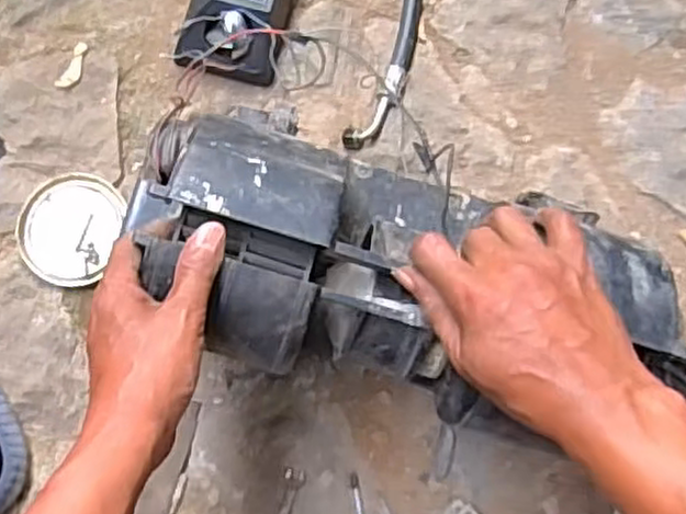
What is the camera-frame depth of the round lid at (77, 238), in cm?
75.1
